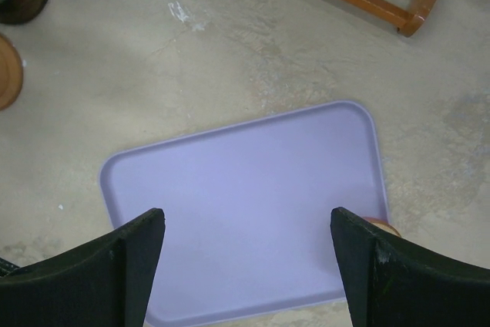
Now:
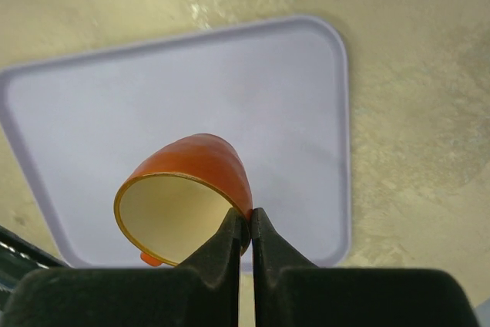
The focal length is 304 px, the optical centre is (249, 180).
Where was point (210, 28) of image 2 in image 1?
[275, 113]
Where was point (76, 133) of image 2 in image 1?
[163, 199]
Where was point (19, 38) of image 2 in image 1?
[125, 131]
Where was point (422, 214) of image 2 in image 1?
[443, 232]
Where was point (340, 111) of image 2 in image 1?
[372, 161]
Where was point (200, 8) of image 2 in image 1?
[267, 101]
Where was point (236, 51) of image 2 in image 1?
[294, 126]
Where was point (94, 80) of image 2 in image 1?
[183, 156]
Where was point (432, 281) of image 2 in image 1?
on the gripper
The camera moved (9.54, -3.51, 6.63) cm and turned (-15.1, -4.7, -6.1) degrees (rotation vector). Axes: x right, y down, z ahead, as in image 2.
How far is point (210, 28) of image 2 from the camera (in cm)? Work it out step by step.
Same point in image 1: (275, 113)
Lens distortion: small
Corrected for the turn = (275, 113) rotated by (15.1, 4.7, 6.1) degrees = (317, 25)
Parallax in x = 317 − 210 = 107 px
Pixels from centre = 317 − 249 = 68 px
Depth = (focal length × move right − pixels from centre × move ahead) ÷ parallax = (304 × 9.54 − 68 × 6.63) ÷ 107 = (2900.16 − 450.84) ÷ 107 = 2449.32 ÷ 107 = 22.9 cm
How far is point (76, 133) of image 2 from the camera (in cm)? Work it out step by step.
Same point in image 1: (163, 199)
Lens distortion: small
Corrected for the turn = (163, 199) rotated by (15.1, 4.7, 6.1) degrees = (191, 110)
Parallax in x = 191 − 76 = 115 px
Pixels from centre = 191 − 249 = -58 px
Depth = (focal length × move right − pixels from centre × move ahead) ÷ parallax = (304 × 9.54 − (-58) × 6.63) ÷ 115 = (2900.16 − (-384.54)) ÷ 115 = 3284.7 ÷ 115 = 28.6 cm
